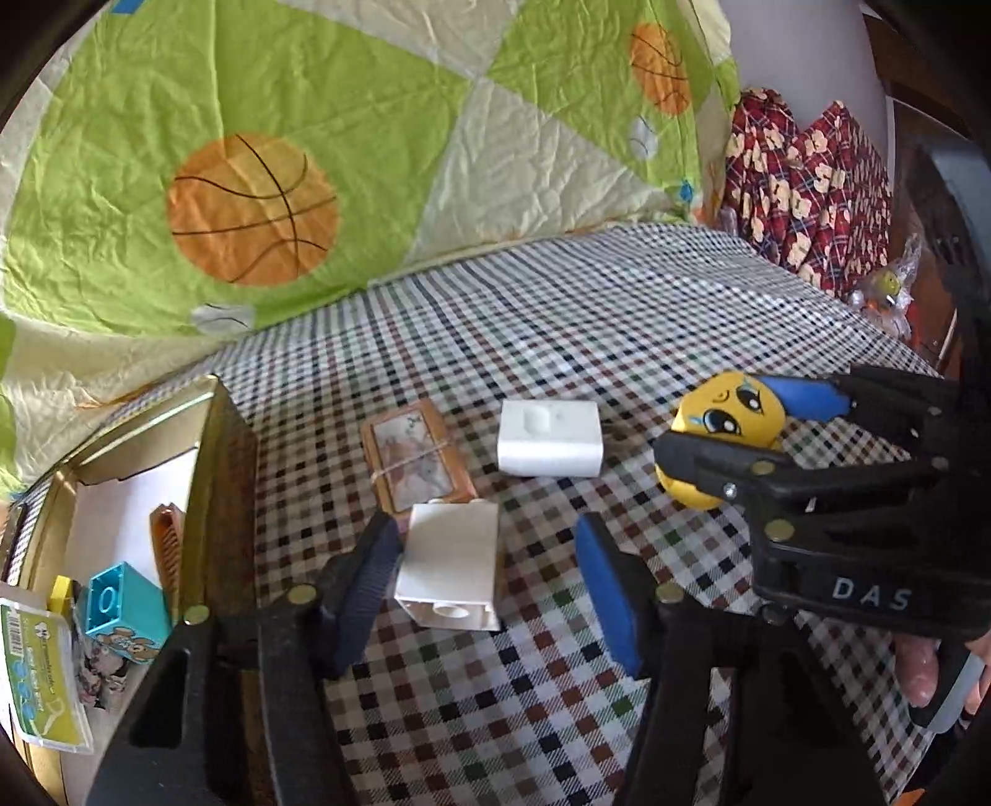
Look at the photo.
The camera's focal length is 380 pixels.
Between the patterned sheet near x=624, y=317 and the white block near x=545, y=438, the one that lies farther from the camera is the patterned sheet.
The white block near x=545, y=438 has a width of 4.6 cm.
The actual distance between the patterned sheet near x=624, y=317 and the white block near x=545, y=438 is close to 16.8 cm.
